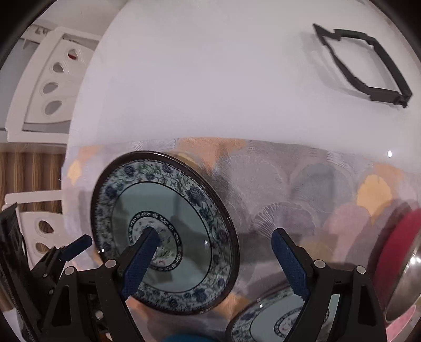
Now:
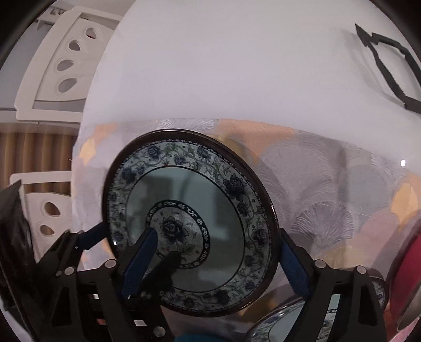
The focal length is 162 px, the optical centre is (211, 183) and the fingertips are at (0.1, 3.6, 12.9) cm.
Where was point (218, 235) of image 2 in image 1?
[187, 238]
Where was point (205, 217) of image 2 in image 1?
[175, 224]
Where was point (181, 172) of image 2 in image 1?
[152, 187]
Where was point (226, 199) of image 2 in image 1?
[190, 206]
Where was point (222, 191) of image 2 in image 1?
[186, 199]
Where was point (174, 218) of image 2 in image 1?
[151, 226]
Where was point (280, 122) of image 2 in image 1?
[231, 135]
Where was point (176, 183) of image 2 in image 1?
[149, 196]
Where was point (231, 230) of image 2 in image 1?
[198, 233]
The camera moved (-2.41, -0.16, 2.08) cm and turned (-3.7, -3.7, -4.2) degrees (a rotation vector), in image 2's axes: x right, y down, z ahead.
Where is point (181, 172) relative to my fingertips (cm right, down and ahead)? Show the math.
In image 1: (152, 187)
Lens distortion: too large to triangulate
Depth ≈ 12.3 cm
Right of the camera = (x − centre x) × depth / focal length = (181 − 211) × 12.3 / 162 = -2.3 cm
Down from the camera = (y − centre y) × depth / focal length = (172 − 183) × 12.3 / 162 = -0.8 cm
From the fingertips = (right, down, depth) − fingertips = (-2.3, -0.8, 12.3) − (0.1, 3.6, 12.9) = (-2.4, -4.4, -0.6) cm
If I closed now, would that point be between the fingertips? no
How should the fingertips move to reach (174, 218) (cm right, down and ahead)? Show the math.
In image 1: (151, 226)
Lens distortion: too large to triangulate
Depth ≈ 13.2 cm
Right of the camera = (x − centre x) × depth / focal length = (174 − 211) × 13.2 / 162 = -3.0 cm
Down from the camera = (y − centre y) × depth / focal length = (218 − 183) × 13.2 / 162 = 2.9 cm
From the fingertips = (right, down, depth) − fingertips = (-3.0, 2.9, 13.2) − (0.1, 3.6, 12.9) = (-3.1, -0.7, 0.3) cm
If I closed now, would that point be between the fingertips? maybe
